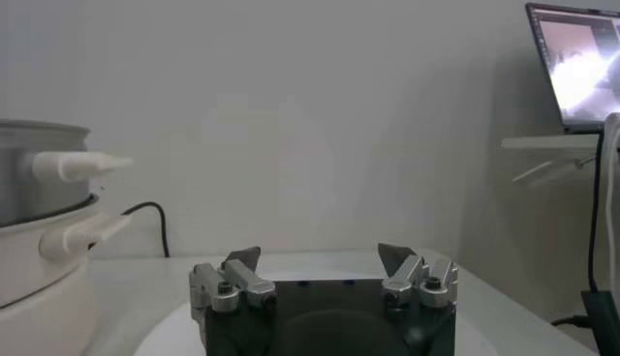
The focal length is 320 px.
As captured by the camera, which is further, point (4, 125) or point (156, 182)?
point (156, 182)

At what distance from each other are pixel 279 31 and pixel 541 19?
443 millimetres

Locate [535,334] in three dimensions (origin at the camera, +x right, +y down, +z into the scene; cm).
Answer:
(24.1, 16.3, 34.1)

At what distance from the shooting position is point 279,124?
1.872ft

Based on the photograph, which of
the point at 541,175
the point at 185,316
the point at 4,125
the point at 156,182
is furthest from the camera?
the point at 156,182

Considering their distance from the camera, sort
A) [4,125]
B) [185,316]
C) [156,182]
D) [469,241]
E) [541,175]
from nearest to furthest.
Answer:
[4,125] → [185,316] → [541,175] → [156,182] → [469,241]

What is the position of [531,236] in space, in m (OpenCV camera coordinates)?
(0.459, 0.110, 0.664)

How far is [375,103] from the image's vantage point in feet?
1.921

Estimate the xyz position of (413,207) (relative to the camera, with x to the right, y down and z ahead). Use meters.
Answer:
(0.196, 0.046, 0.623)

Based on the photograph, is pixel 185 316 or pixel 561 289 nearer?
pixel 185 316

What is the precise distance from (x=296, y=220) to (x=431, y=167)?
278 mm

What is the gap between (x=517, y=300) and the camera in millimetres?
681

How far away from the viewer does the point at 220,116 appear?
1.825 feet

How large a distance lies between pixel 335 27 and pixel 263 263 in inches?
16.94

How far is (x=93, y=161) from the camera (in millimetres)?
259

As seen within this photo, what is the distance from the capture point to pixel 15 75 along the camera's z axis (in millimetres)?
512

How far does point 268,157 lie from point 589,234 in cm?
70.3

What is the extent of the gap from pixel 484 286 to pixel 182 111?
55.3 centimetres

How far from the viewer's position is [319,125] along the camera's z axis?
0.579m

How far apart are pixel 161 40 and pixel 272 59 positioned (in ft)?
0.611

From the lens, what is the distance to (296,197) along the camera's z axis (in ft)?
1.946

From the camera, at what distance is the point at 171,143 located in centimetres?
55.3

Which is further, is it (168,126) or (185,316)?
(168,126)
